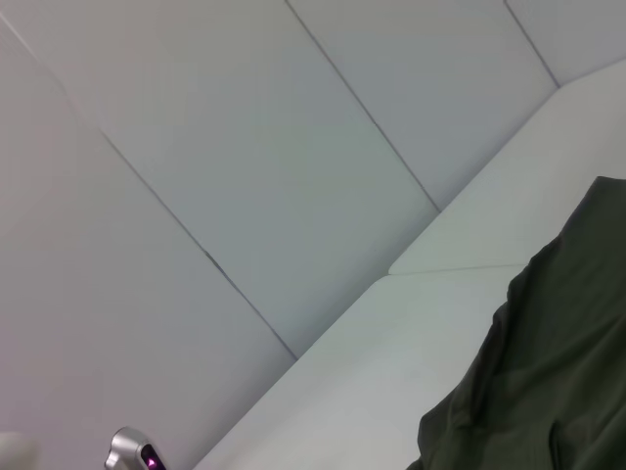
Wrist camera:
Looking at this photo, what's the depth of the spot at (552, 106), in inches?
48.7 in
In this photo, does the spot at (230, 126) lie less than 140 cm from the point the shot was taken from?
yes
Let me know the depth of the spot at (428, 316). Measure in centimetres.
81.1 cm
